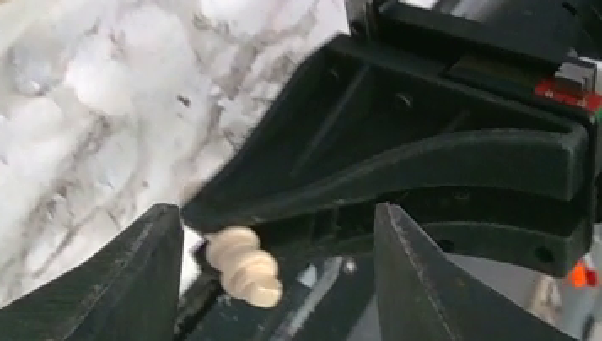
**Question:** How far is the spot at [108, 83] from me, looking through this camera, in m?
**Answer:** I'd say 0.378 metres.

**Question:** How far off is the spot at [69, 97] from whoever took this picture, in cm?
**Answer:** Its depth is about 36.1 centimetres.

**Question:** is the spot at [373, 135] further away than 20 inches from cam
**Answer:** No.

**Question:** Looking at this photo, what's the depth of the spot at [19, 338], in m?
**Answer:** Looks like 0.082 metres.

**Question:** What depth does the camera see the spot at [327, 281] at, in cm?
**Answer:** 53.9 centimetres.

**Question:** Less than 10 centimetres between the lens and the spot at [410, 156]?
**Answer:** No.

